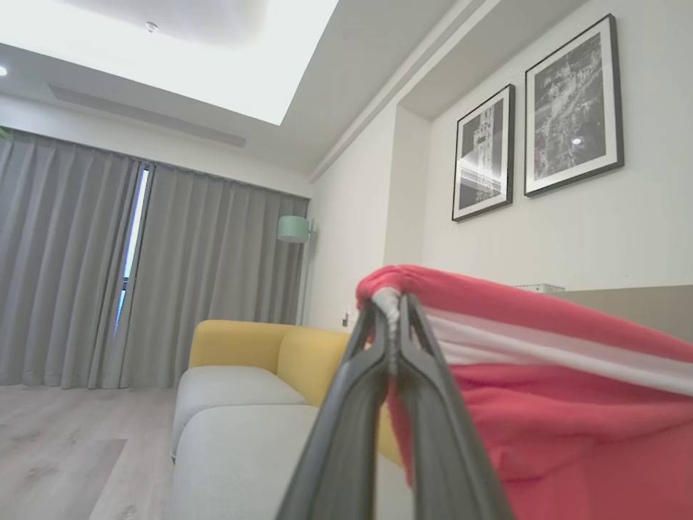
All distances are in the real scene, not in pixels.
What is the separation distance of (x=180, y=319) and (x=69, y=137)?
5.890 ft

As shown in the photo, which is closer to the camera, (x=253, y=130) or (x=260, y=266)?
(x=253, y=130)

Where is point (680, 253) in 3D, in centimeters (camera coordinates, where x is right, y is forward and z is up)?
(98.1, 91.3, 2.4)

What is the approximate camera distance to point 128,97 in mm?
3137

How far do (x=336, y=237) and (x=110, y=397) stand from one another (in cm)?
207.4

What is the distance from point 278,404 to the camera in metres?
1.54

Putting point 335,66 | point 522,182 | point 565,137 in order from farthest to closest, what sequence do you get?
point 335,66
point 522,182
point 565,137

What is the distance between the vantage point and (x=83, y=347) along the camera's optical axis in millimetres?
3034

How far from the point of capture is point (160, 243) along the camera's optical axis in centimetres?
339.9

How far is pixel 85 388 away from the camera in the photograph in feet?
9.76

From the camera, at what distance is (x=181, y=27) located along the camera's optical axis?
7.931ft

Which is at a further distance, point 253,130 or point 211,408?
point 253,130

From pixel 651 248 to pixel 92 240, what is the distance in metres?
3.77

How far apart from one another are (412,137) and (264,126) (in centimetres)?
152.9

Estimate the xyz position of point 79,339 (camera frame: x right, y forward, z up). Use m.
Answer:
(-2.150, 3.032, -0.648)

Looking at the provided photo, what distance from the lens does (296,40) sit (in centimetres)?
233.4

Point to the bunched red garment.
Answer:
(577, 411)

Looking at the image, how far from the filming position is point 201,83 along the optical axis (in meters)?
2.89
